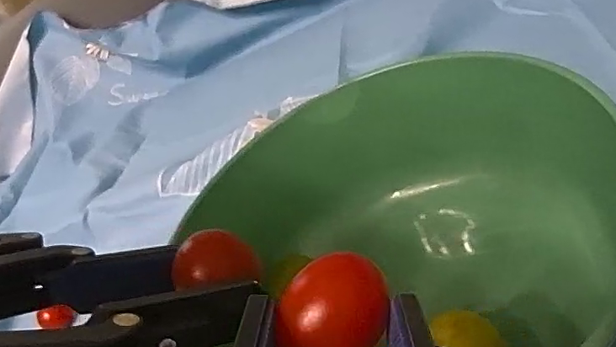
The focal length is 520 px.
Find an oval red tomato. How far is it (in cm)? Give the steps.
Position in the image: (337, 303)
Endpoints: (278, 312), (388, 312)
Span in the image = 388 - 278 = 110 px
Real span ≈ 2.5 cm
Depth = focal length × real span / span in the image = 520 × 2.5 / 110 = 11.8 cm
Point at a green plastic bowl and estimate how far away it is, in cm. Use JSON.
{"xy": [496, 185], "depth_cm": 26.1}
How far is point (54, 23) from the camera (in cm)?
62.9
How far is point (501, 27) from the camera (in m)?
0.40
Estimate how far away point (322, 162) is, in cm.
28.6
